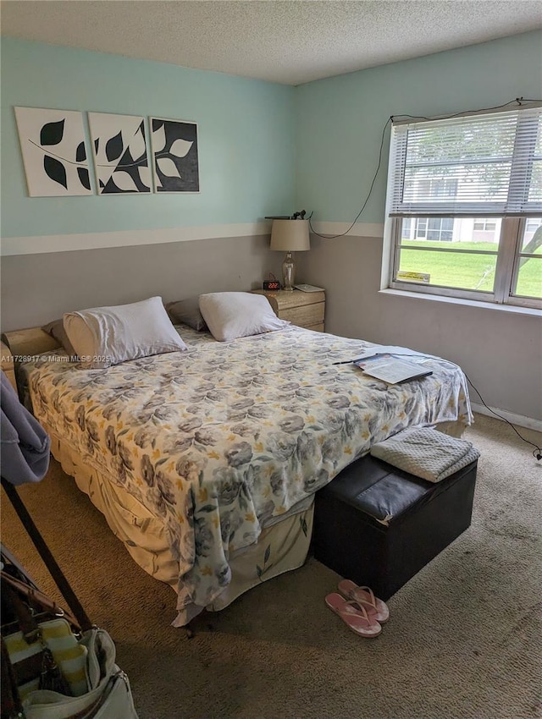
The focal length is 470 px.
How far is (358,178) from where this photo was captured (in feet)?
12.5

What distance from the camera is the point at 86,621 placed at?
1.38 metres

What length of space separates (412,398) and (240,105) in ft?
9.22

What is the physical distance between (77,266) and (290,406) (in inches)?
76.9

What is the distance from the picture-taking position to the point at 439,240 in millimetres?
3510

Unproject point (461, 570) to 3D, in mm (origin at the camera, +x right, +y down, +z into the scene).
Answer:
(816, 907, 2004)

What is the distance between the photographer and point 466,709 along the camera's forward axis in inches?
57.2

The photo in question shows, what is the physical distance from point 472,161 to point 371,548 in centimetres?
266

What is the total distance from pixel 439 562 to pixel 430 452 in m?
0.48

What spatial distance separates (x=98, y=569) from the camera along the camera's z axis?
204 centimetres

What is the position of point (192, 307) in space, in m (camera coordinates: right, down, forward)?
(-0.58, -0.39, 3.48)

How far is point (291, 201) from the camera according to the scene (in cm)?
434

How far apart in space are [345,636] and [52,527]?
4.88 ft

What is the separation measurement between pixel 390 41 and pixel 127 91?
5.72 feet

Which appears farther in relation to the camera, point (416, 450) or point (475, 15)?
point (475, 15)

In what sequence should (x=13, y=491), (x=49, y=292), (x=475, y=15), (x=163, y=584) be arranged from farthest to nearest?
(x=49, y=292), (x=475, y=15), (x=163, y=584), (x=13, y=491)

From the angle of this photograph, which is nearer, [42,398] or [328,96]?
[42,398]

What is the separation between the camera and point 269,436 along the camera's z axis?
74.0 inches

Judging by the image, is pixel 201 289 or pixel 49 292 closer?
pixel 49 292

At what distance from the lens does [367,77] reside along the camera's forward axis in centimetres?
355

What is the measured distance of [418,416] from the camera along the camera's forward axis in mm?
2441

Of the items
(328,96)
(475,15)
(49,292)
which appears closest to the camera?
(475,15)

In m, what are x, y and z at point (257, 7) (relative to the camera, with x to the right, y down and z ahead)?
(-0.07, -1.76, 2.33)
